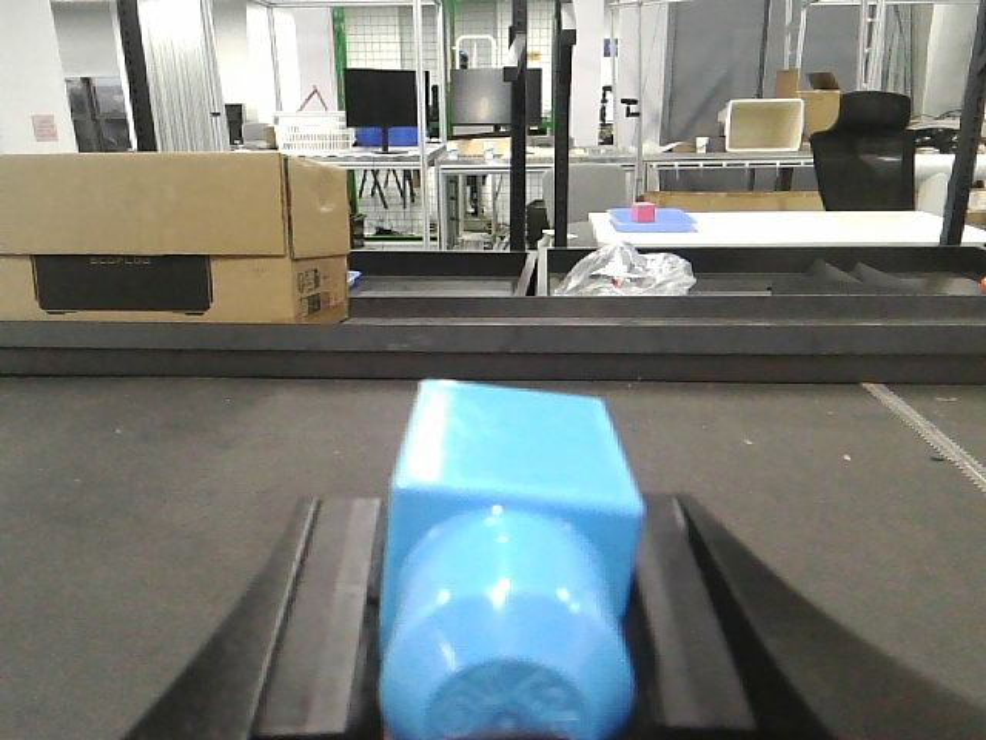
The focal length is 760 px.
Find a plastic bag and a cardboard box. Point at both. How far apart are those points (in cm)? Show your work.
Plastic bag: pixel (613, 270), depth ≈ 166.3 cm
Cardboard box: pixel (111, 238), depth ≈ 98.2 cm
Difference in the image plane ≈ 75.3 cm
Depth difference = 166.3 - 98.2 = 68.1 cm
Straight-line distance = √(difference in the image plane² + depth difference²) = √(75.3² + 68.1²) = 101.5 cm
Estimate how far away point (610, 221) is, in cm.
229.1
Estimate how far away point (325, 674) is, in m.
0.078
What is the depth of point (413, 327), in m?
0.960
